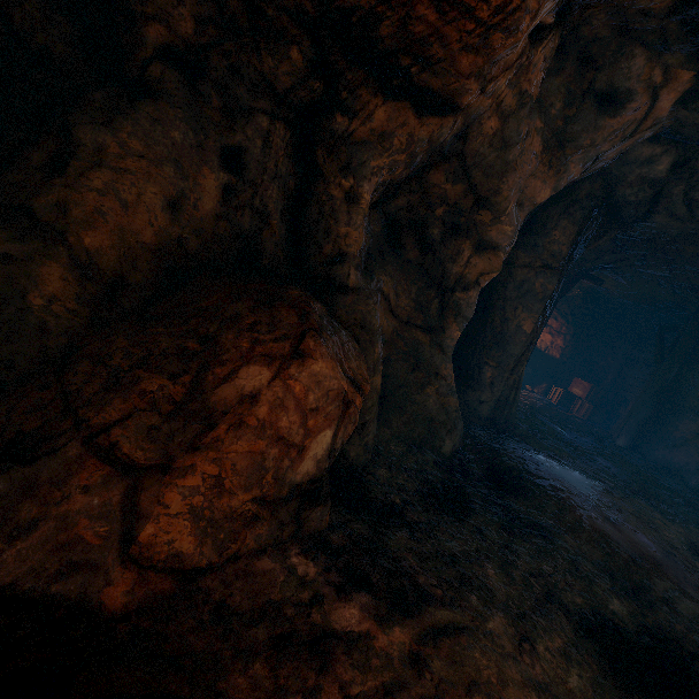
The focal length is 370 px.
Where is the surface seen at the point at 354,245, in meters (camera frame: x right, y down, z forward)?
(0.05, -1.00, 3.56)

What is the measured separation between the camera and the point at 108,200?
2382 mm

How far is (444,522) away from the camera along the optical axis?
125 inches

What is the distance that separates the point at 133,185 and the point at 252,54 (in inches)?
55.1

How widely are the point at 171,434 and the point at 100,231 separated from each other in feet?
4.73

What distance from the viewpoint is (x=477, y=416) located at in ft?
22.7

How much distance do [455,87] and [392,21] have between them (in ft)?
2.38

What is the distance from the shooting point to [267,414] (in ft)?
6.24

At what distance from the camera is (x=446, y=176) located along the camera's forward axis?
398 cm

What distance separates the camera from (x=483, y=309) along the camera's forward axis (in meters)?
6.89

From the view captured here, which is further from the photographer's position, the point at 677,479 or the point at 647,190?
the point at 677,479

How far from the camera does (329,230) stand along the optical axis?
3.49 meters

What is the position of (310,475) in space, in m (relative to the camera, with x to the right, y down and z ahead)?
(-0.23, 0.76, 2.20)

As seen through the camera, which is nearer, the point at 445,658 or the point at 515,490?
the point at 445,658

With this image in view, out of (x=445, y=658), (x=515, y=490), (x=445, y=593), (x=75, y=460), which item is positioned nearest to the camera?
(x=75, y=460)

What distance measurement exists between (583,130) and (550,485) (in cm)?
431

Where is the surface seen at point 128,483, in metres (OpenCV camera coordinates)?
(-0.98, 0.60, 1.62)

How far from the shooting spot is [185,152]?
2.90 m

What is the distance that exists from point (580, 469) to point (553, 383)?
9797 millimetres

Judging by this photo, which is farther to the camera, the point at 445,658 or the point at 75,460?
the point at 445,658

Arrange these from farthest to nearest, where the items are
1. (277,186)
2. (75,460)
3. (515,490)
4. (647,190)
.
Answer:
(647,190) → (515,490) → (277,186) → (75,460)

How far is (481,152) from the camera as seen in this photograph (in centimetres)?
382

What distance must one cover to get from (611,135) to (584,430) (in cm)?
951
